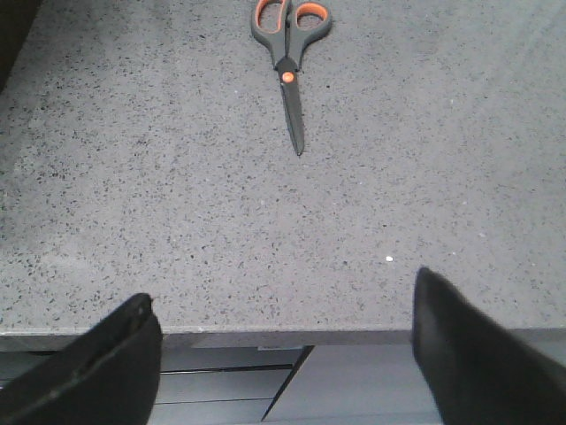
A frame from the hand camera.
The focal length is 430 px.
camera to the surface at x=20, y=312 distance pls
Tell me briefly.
259 mm from the camera.
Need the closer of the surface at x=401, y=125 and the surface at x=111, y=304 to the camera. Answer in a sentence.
Pretty sure it's the surface at x=111, y=304.
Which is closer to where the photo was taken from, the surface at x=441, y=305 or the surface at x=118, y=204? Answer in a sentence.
The nearer one is the surface at x=441, y=305.
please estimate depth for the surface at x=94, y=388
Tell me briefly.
Approximately 79 mm.
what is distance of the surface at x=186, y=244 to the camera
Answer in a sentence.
I'd estimate 294 mm.
